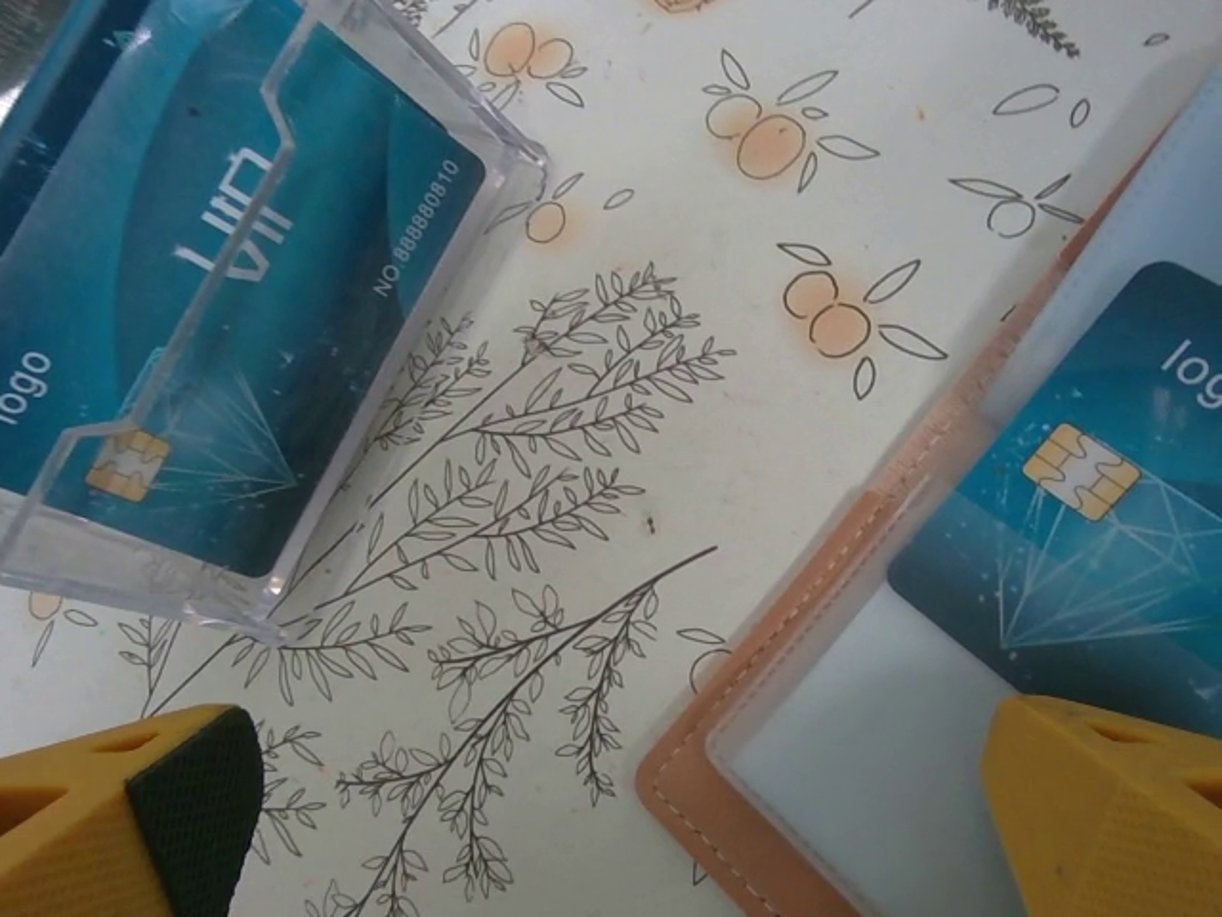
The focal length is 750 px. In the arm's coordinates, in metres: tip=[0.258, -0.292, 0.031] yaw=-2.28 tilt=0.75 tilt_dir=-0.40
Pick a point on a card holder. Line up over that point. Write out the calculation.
Card holder: at (825, 692)
Going straight down, the gripper lands at: (664, 722)
Offset right in the picture: about 0.025 m
Offset up in the picture: about 0.004 m
Picture right, in the arm's axes = (cos(yaw), sin(yaw)) = (cos(-2.28), sin(-2.28)) = (-0.651, -0.759)
Picture up, in the arm's axes = (-sin(yaw), cos(yaw)) = (0.759, -0.651)
Move = offset right * picture right + offset up * picture up = 0.025 * (-0.651, -0.759) + 0.004 * (0.759, -0.651) = (-0.013, -0.022) m
Target = tip + move = (0.258, -0.292) + (-0.013, -0.022) = (0.245, -0.314) m
Length of the move = sqrt((-0.013)^2 + (-0.022)^2) = 0.026 m
Lined up to begin with (within 0.02 m)? 0.026 >= 0.02, so no
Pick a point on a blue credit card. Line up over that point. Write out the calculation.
Blue credit card: at (1072, 558)
Going straight down, the gripper lands at: (664, 722)
Offset right in the picture: about 0.057 m
Offset up in the picture: about 0.021 m
Picture right, in the arm's axes = (cos(yaw), sin(yaw)) = (cos(-2.28), sin(-2.28)) = (-0.651, -0.759)
Picture up, in the arm's axes = (-sin(yaw), cos(yaw)) = (0.759, -0.651)
Move = offset right * picture right + offset up * picture up = 0.057 * (-0.651, -0.759) + 0.021 * (0.759, -0.651) = (-0.021, -0.057) m
Target = tip + move = (0.258, -0.292) + (-0.021, -0.057) = (0.237, -0.349) m
Length of the move = sqrt((-0.021)^2 + (-0.057)^2) = 0.061 m
Lined up to begin with (within 0.02 m)? 0.061 >= 0.02, so no
